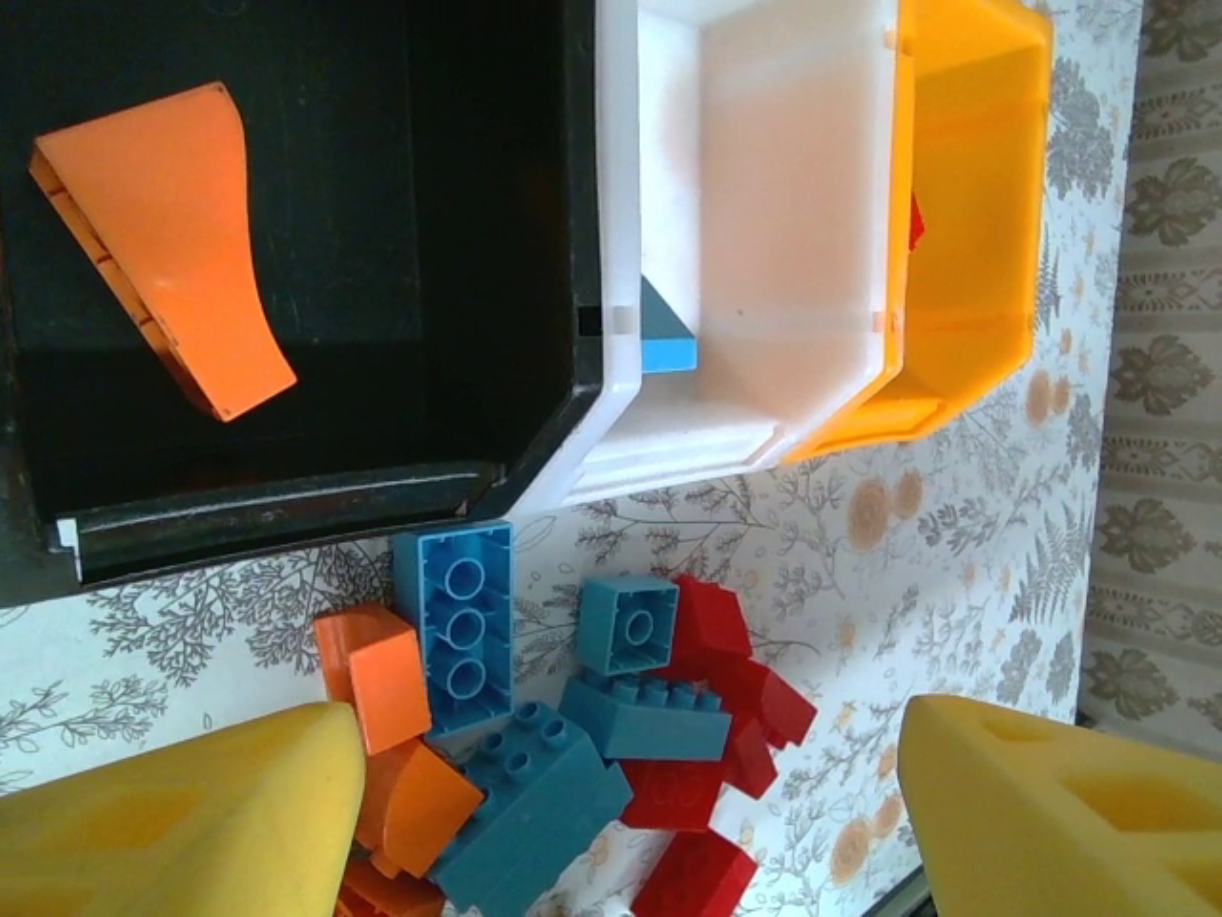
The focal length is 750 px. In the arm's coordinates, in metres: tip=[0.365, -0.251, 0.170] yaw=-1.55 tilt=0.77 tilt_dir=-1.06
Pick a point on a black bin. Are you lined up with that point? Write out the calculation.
Black bin: at (308, 480)
Going straight down, the gripper lands at: (316, 561)
Offset right in the image ~ -0.004 m
Offset up in the image ~ 0.022 m
Image right, in the arm's axes = (cos(yaw), sin(yaw)) = (cos(-1.55), sin(-1.55)) = (0.021, -1.000)
Image up, in the arm's axes = (-sin(yaw), cos(yaw)) = (1.000, 0.021)
Move = offset right * image right + offset up * image up = -0.004 * (0.021, -1.000) + 0.022 * (1.000, 0.021) = (0.022, 0.004) m
Target = tip + move = (0.365, -0.251) + (0.022, 0.004) = (0.387, -0.247) m
Distance to move = sqrt(0.022**2 + 0.004**2) = 0.022 m
Lined up (within 0.02 m)? 0.022 >= 0.02, so no
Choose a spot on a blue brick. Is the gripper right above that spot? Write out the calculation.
Blue brick: at (669, 344)
Going straight down, the gripper lands at: (316, 561)
Offset right in the image ~ 0.101 m
Offset up in the image ~ 0.053 m
Image right, in the arm's axes = (cos(yaw), sin(yaw)) = (cos(-1.55), sin(-1.55)) = (0.021, -1.000)
Image up, in the arm's axes = (-sin(yaw), cos(yaw)) = (1.000, 0.021)
Move = offset right * image right + offset up * image up = 0.101 * (0.021, -1.000) + 0.053 * (1.000, 0.021) = (0.055, -0.100) m
Target = tip + move = (0.365, -0.251) + (0.055, -0.100) = (0.420, -0.351) m
Distance to move = sqrt(0.055**2 + (-0.100)**2) = 0.114 m
Lined up (within 0.02 m)? 0.114 >= 0.02, so no
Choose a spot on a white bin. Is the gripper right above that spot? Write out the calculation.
White bin: at (764, 230)
Going straight down, the gripper lands at: (316, 561)
Offset right in the image ~ 0.164 m
Offset up in the image ~ 0.096 m
Image right, in the arm's axes = (cos(yaw), sin(yaw)) = (cos(-1.55), sin(-1.55)) = (0.021, -1.000)
Image up, in the arm's axes = (-sin(yaw), cos(yaw)) = (1.000, 0.021)
Move = offset right * image right + offset up * image up = 0.164 * (0.021, -1.000) + 0.096 * (1.000, 0.021) = (0.099, -0.162) m
Target = tip + move = (0.365, -0.251) + (0.099, -0.162) = (0.464, -0.413) m
Distance to move = sqrt(0.099**2 + (-0.162)**2) = 0.190 m
Lined up (within 0.02 m)? 0.190 >= 0.02, so no
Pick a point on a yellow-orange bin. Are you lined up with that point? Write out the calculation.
Yellow-orange bin: at (974, 191)
Going straight down, the gripper lands at: (316, 561)
Offset right in the image ~ 0.283 m
Offset up in the image ~ 0.122 m
Image right, in the arm's axes = (cos(yaw), sin(yaw)) = (cos(-1.55), sin(-1.55)) = (0.021, -1.000)
Image up, in the arm's axes = (-sin(yaw), cos(yaw)) = (1.000, 0.021)
Move = offset right * image right + offset up * image up = 0.283 * (0.021, -1.000) + 0.122 * (1.000, 0.021) = (0.128, -0.280) m
Target = tip + move = (0.365, -0.251) + (0.128, -0.280) = (0.493, -0.531) m
Distance to move = sqrt(0.128**2 + (-0.280)**2) = 0.308 m
Lined up (within 0.02 m)? 0.308 >= 0.02, so no
